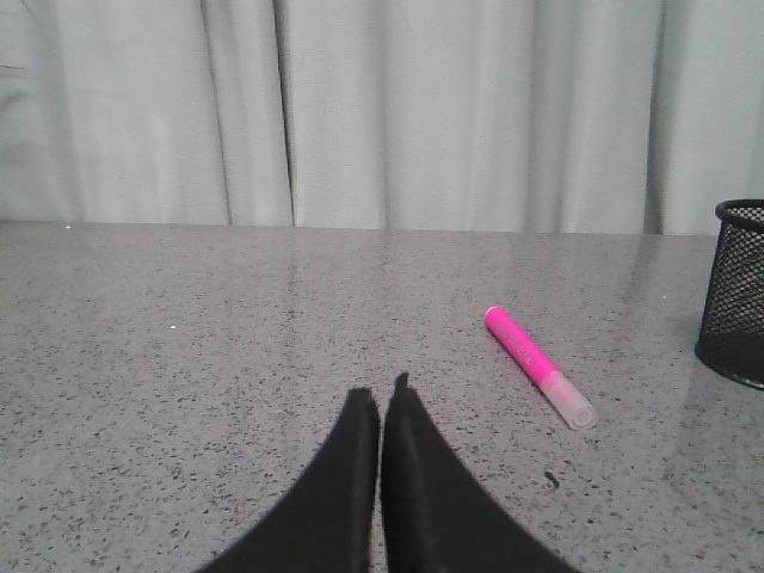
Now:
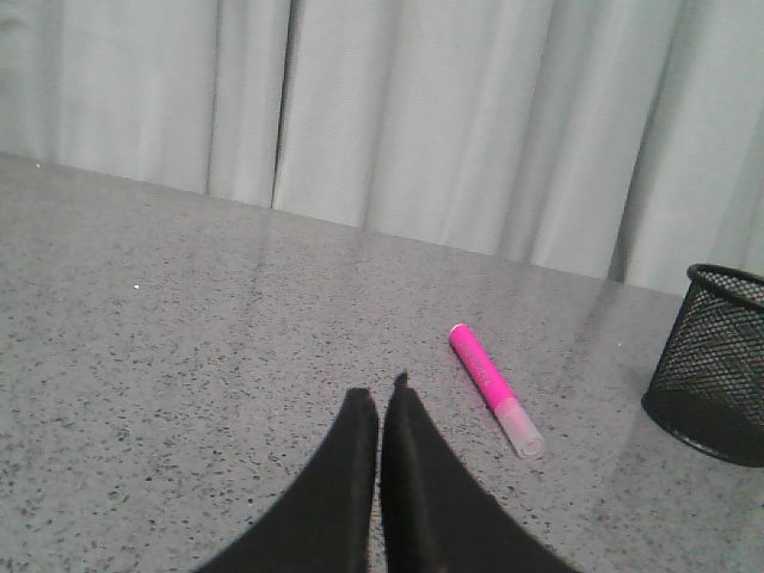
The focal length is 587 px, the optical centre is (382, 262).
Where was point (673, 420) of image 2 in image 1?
[730, 365]
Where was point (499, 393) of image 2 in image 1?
[542, 368]
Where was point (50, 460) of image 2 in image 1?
[111, 508]
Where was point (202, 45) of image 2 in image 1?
[197, 82]
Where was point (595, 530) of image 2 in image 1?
[661, 490]
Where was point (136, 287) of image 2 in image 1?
[173, 327]
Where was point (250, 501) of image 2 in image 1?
hidden
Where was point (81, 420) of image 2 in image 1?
[136, 465]
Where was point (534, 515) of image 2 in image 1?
[594, 485]
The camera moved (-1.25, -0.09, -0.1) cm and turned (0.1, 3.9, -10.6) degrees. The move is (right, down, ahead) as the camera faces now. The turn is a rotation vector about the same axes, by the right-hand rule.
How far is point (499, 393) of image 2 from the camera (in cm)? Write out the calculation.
In image 1: (542, 368)
Lens distortion: small
Corrected for the turn = (542, 368) rotated by (-0.1, -3.9, 10.6) degrees = (478, 391)
Disparity in x = 478 - 499 = -21 px
Pixels from centre = 478 - 382 = 96 px
Depth = (focal length · move right - pixels from centre · move ahead) / disparity = (587 · (-1.25) - 96 · (-0.1)) / (-21) = (-733.75 - (-9.6)) / (-21) = -724.15 / (-21) = 34.5 cm
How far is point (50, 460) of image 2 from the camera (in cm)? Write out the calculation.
In image 1: (111, 508)
Lens distortion: small
Corrected for the turn = (111, 508) rotated by (-0.1, -3.9, 10.6) degrees = (18, 459)
Disparity in x = 18 - 50 = -32 px
Pixels from centre = 18 - 382 = -364 px
Depth = (focal length · move right - pixels from centre · move ahead) / disparity = (587 · (-1.25) - (-364) · (-0.1)) / (-32) = (-733.75 - 36.4) / (-32) = -770.15 / (-32) = 24.1 cm
